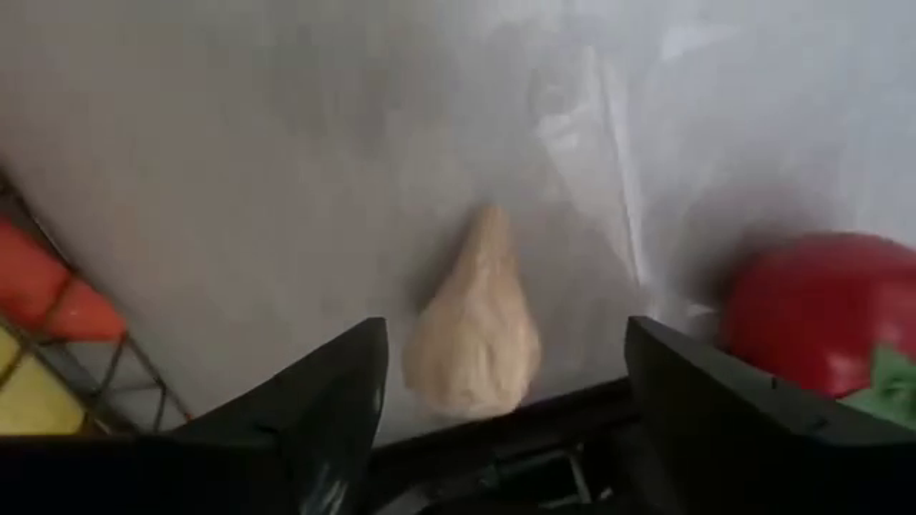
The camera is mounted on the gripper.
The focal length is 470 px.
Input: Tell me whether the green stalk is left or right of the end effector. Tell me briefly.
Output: Right, as far as I can tell.
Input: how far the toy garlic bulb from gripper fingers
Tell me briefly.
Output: Estimated at 0.036 m.
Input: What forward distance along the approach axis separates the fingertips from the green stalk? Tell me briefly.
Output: It's 0.020 m.
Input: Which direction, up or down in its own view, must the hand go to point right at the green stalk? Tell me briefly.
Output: It's down.
